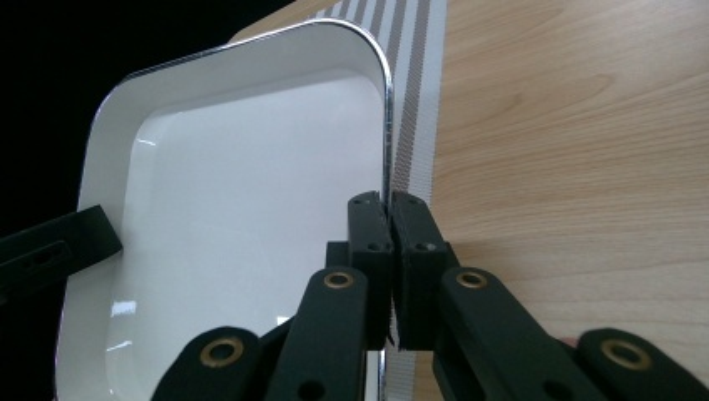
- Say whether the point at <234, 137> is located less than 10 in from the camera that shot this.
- yes
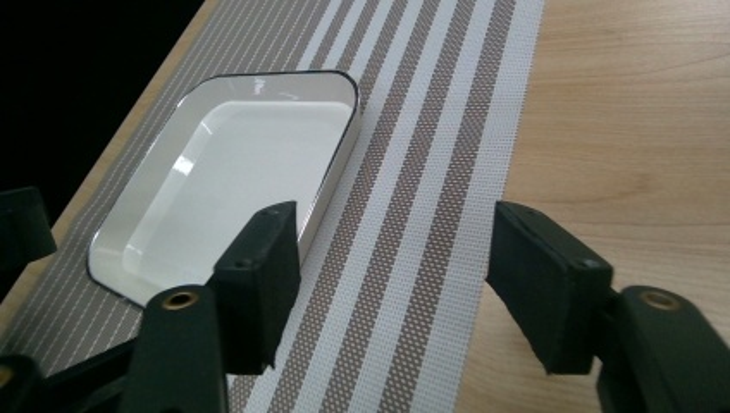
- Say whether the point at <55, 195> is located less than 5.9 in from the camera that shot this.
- no
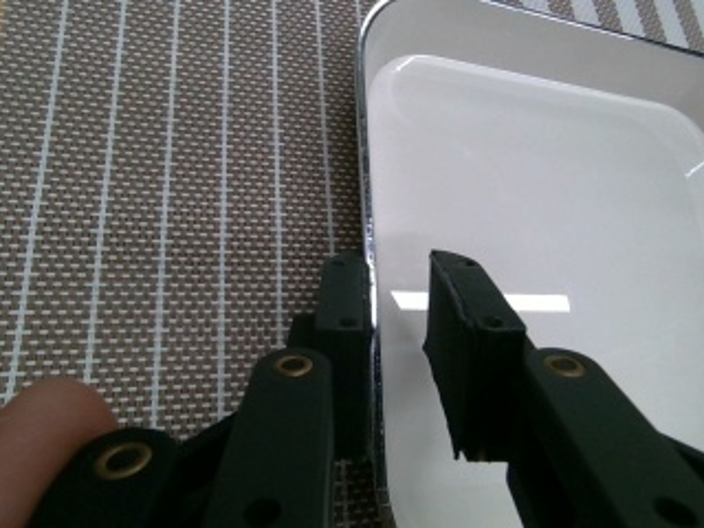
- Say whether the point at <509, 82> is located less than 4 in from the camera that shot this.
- no
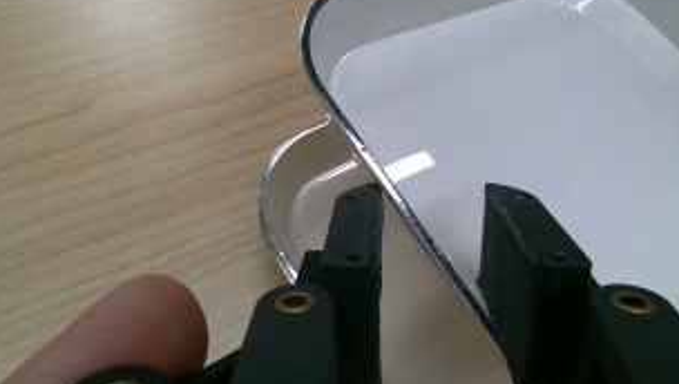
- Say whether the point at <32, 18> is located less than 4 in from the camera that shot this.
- no
